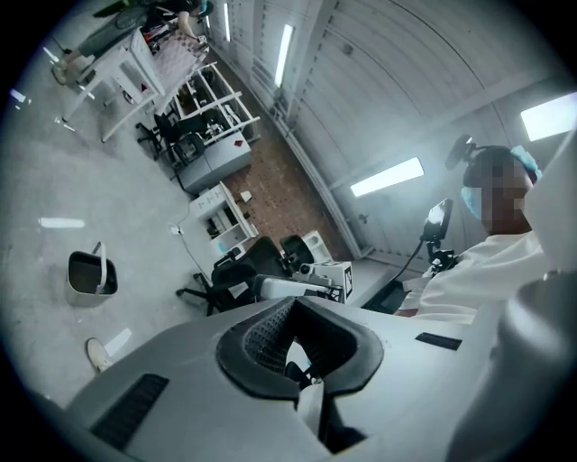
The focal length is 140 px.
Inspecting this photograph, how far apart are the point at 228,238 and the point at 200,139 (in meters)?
2.077

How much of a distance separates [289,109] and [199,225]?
312.3cm

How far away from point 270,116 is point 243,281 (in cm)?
395.7

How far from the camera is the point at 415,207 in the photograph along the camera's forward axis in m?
1.627

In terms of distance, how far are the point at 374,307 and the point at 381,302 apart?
18.5 centimetres

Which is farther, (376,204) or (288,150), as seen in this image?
(288,150)

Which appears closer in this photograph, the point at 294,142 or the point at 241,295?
the point at 241,295

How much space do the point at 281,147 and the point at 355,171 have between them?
2.067 m

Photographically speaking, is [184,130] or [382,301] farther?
[382,301]

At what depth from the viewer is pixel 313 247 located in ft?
9.734

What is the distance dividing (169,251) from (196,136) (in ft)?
7.220

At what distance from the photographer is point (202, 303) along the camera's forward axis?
4.042ft

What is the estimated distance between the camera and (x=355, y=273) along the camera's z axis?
2.867m

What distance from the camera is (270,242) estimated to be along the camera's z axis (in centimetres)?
110.4

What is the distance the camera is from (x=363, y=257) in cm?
324.4

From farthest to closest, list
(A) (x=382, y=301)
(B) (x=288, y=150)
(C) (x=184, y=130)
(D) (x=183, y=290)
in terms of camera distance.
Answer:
(B) (x=288, y=150), (A) (x=382, y=301), (C) (x=184, y=130), (D) (x=183, y=290)

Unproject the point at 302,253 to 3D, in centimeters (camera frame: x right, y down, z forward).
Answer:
(9.5, 18.5, 109.6)

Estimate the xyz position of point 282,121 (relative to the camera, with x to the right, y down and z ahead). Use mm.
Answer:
(-198, -2617, 2749)

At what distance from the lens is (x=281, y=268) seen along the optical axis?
1.078 m

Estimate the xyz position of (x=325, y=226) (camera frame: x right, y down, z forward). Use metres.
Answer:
(0.879, -0.087, 3.348)

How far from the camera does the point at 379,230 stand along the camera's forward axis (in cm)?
260.5

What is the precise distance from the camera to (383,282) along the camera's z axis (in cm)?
228.9

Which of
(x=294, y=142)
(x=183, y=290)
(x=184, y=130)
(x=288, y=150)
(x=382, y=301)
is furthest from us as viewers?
(x=288, y=150)
